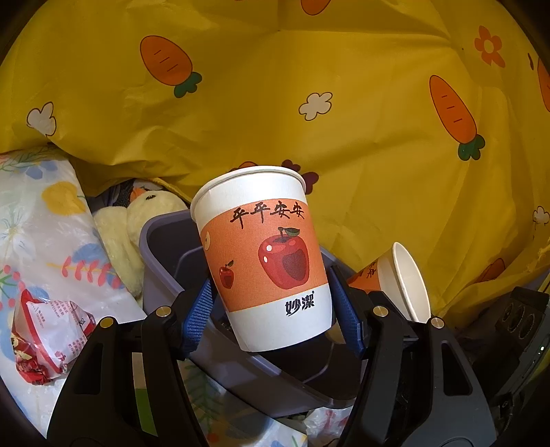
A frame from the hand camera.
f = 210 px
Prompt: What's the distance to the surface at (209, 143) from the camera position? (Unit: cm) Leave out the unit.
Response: 45.5

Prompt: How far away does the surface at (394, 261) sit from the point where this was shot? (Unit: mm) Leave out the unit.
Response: 116

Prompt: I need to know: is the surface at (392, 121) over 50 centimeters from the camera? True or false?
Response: false

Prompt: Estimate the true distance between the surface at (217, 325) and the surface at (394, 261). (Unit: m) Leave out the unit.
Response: 0.119

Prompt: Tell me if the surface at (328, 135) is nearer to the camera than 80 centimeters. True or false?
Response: true

